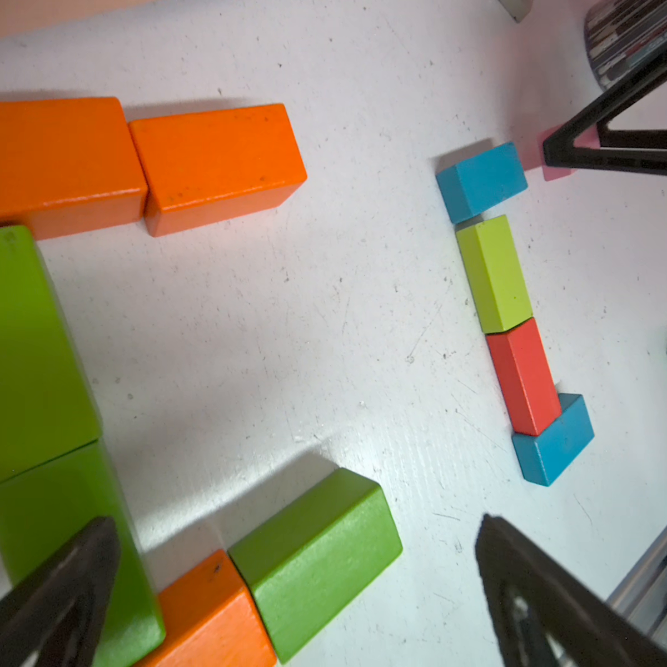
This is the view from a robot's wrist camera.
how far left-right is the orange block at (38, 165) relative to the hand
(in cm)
left by 7.1
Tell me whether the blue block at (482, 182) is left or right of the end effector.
right
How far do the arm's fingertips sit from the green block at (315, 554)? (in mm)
45
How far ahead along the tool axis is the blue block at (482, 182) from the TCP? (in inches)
6.3
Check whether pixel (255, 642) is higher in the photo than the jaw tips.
no
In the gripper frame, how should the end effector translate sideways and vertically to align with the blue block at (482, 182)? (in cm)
right by 10.7, up by 6.2
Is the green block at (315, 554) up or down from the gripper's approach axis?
down
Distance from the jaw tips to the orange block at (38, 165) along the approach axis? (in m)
0.050
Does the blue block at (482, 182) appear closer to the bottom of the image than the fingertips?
no
